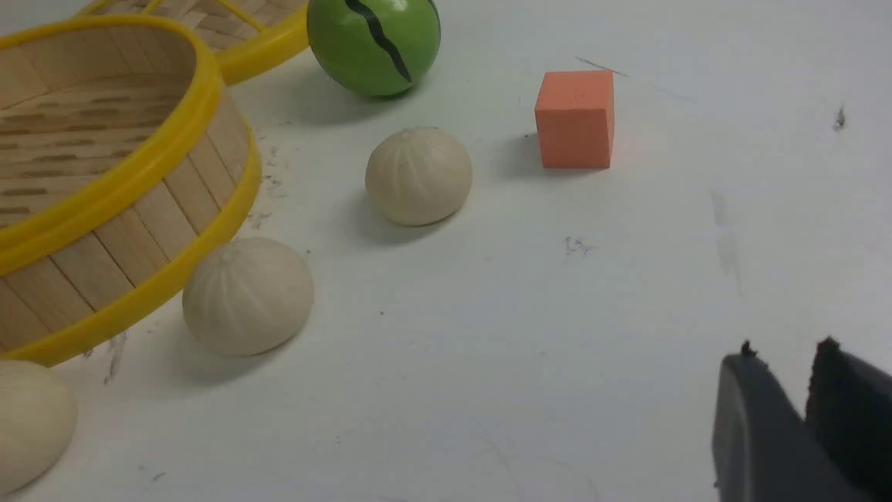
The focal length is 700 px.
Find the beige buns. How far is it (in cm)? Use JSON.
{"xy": [246, 296], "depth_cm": 27.9}
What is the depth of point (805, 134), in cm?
34.0
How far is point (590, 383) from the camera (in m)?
0.261
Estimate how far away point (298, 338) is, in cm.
30.0
